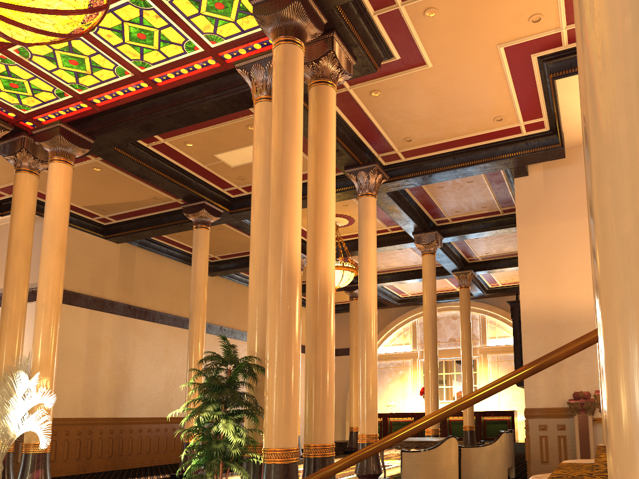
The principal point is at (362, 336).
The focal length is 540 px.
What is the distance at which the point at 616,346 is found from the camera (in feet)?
2.37

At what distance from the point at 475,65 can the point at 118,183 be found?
772 centimetres

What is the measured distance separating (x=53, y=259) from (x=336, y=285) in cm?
653

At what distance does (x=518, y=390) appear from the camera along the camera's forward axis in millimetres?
20980

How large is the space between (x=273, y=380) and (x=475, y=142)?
6.73 metres

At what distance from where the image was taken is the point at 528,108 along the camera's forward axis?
8.94 meters

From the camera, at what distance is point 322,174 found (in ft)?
21.6

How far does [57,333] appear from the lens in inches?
330

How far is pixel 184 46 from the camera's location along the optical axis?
23.9 feet

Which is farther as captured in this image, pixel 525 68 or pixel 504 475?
pixel 504 475

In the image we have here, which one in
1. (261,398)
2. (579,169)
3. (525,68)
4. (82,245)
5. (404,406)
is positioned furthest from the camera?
(404,406)

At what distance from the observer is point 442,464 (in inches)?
332

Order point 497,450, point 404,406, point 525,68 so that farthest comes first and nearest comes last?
point 404,406
point 497,450
point 525,68

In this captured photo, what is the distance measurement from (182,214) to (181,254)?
11.0ft

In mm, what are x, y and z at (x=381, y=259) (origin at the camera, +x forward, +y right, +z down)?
(17240, 581, -2447)

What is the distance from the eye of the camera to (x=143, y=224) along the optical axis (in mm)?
13480

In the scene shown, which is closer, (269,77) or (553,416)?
(269,77)

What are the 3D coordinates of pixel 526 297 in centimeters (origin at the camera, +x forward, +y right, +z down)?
(1043, 315, -74)

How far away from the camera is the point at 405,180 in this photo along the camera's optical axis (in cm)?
1085

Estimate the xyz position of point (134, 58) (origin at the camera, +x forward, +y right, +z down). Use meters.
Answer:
(7.52, -3.21, -3.84)

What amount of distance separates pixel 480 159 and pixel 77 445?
36.1 feet

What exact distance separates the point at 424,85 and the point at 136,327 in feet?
33.7

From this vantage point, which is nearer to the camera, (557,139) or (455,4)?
(455,4)
